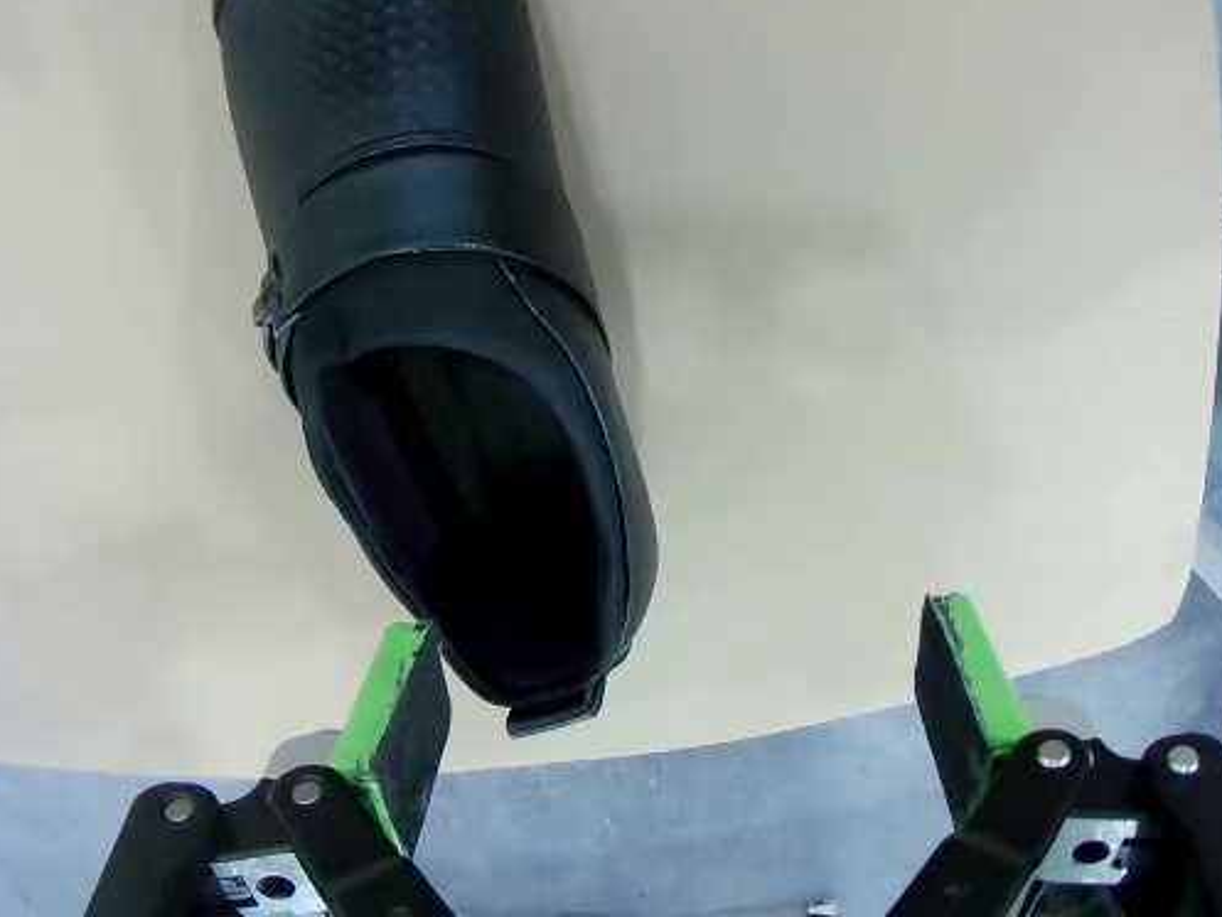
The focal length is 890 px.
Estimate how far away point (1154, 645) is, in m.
1.422
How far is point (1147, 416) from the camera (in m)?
0.285
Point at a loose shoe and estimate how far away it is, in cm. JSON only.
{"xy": [426, 256], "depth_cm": 16.8}
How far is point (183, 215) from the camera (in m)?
0.261
